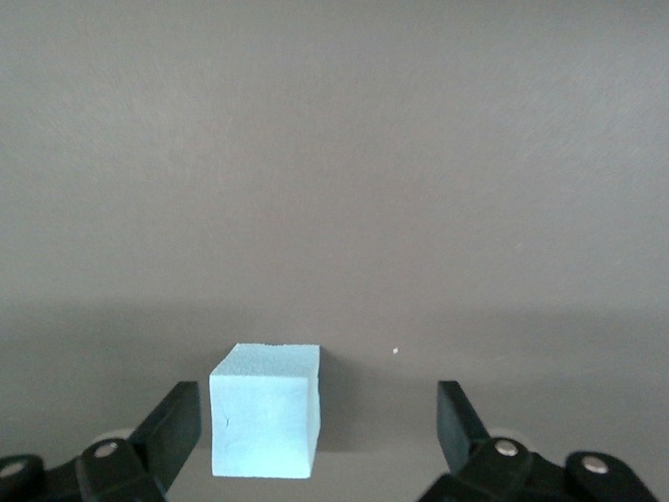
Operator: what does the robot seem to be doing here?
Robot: it looks like it's lining up its gripper to pick up the light blue block.
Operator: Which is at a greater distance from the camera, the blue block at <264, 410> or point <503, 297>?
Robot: point <503, 297>
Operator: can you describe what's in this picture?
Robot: a pale blue foam-like block sits on a plain grey surface, casting a soft shadow. two black gripper fingers with silver screws reach in from the bottom corners, one on each side of it.
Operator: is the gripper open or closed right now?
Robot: the gripper is open, with its two fingers spread apart.
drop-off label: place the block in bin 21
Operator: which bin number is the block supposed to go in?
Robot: bin 21
